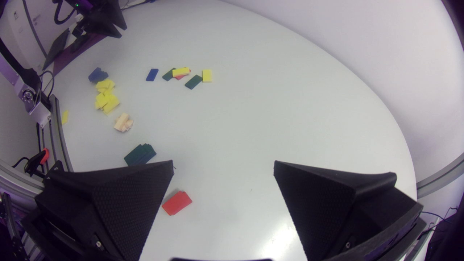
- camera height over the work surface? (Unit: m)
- 0.281 m
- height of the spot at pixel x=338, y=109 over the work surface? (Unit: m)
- 0.000 m
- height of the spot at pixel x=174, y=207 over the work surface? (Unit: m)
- 0.017 m
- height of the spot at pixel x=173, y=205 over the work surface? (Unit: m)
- 0.017 m
